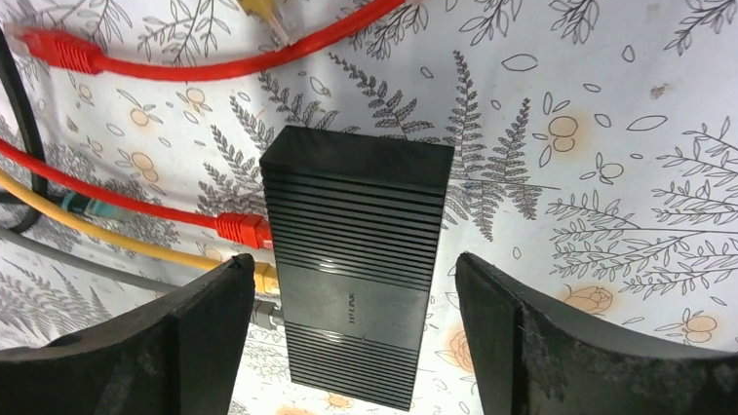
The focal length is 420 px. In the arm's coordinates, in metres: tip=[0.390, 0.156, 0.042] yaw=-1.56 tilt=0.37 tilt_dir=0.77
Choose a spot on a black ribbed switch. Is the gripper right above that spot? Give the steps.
Black ribbed switch: at (354, 186)
Going straight down, the gripper lands at: (361, 245)
Gap right in the picture ≈ -0.002 m
Gap up in the picture ≈ 0.026 m
Picture right, in the arm's axes = (cos(yaw), sin(yaw)) = (cos(-1.56), sin(-1.56)) = (0.011, -1.000)
Picture up, in the arm's axes = (-sin(yaw), cos(yaw)) = (1.000, 0.011)
Move = gap right · picture right + gap up · picture up = -0.002 · (0.011, -1.000) + 0.026 · (1.000, 0.011) = (0.026, 0.002) m
Target = tip + move = (0.390, 0.156) + (0.026, 0.002) = (0.416, 0.158) m
Distance to move = √(0.026² + 0.002²) = 0.026 m
Lined up (within 0.02 m)? 0.026 ≥ 0.02, so no
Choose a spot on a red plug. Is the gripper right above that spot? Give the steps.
Red plug: at (69, 54)
Going straight down, the gripper lands at: (361, 245)
Gap right in the picture ≈ -0.121 m
Gap up in the picture ≈ 0.059 m
Picture right, in the arm's axes = (cos(yaw), sin(yaw)) = (cos(-1.56), sin(-1.56)) = (0.011, -1.000)
Picture up, in the arm's axes = (-sin(yaw), cos(yaw)) = (1.000, 0.011)
Move = gap right · picture right + gap up · picture up = -0.121 · (0.011, -1.000) + 0.059 · (1.000, 0.011) = (0.058, 0.122) m
Target = tip + move = (0.390, 0.156) + (0.058, 0.122) = (0.448, 0.278) m
Distance to move = √(0.058² + 0.122²) = 0.135 m
Lined up (within 0.02 m)? 0.135 ≥ 0.02, so no
